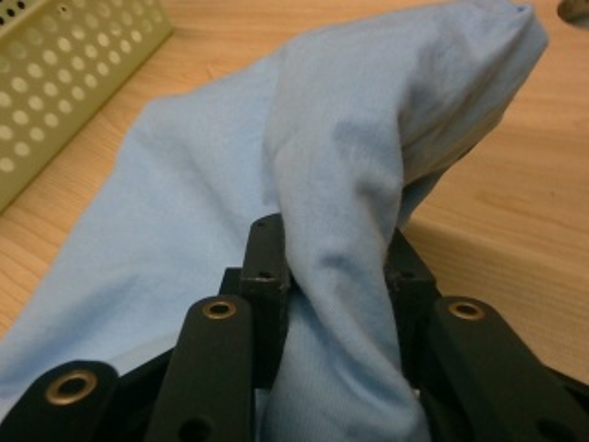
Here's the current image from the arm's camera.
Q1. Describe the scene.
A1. A black gripper is pinching a piece of light blue cloth over a light wooden surface. Part of a yellowish-green container with round holes is visible at the upper left.

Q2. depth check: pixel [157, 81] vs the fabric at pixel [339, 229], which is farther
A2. Probably pixel [157, 81].

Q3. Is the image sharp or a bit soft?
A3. A bit soft and grainy

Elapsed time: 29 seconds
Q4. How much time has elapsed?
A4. 29 seconds

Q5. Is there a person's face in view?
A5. No, there isn't

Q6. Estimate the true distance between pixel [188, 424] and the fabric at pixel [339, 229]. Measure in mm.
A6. roughly 41 mm

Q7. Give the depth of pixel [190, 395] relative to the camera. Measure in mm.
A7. Estimated at 51 mm.

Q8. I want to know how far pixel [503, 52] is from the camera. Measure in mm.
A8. I'd say 87 mm.

